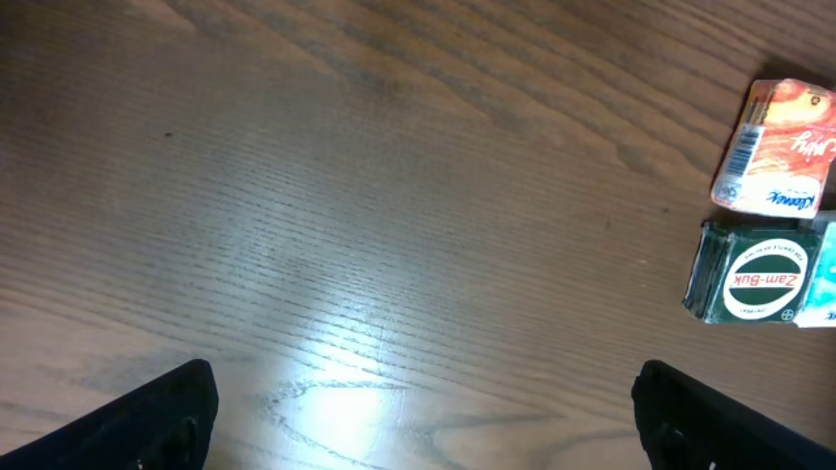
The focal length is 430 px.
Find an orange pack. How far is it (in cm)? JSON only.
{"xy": [771, 180], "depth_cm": 24.0}
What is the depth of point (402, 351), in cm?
28.4
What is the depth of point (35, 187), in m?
0.23
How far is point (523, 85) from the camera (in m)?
0.24
